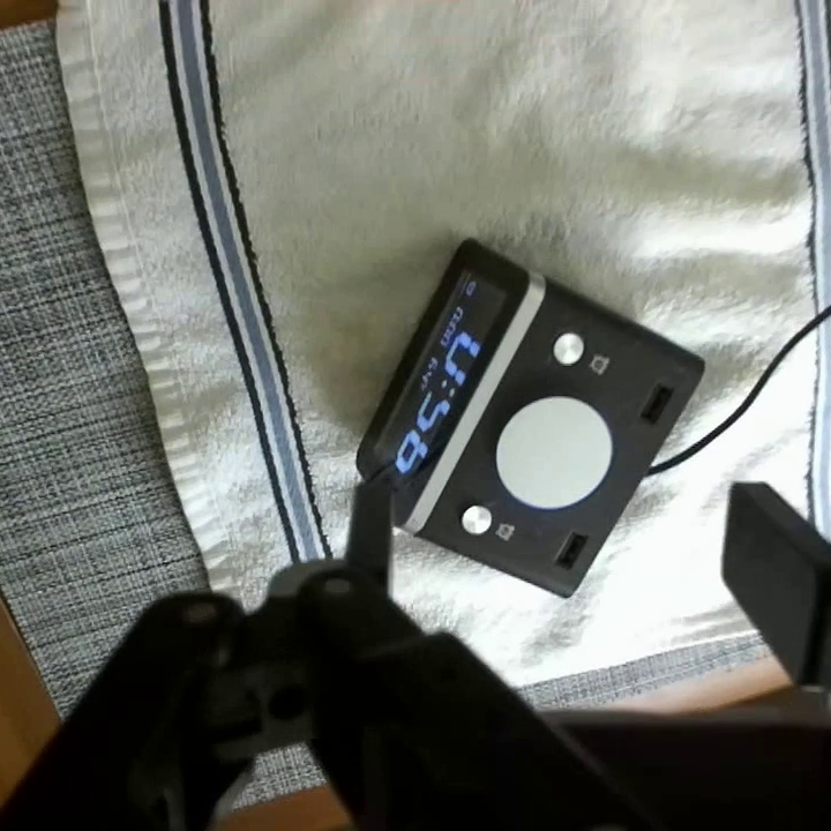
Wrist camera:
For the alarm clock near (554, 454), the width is 9.7 centimeters.
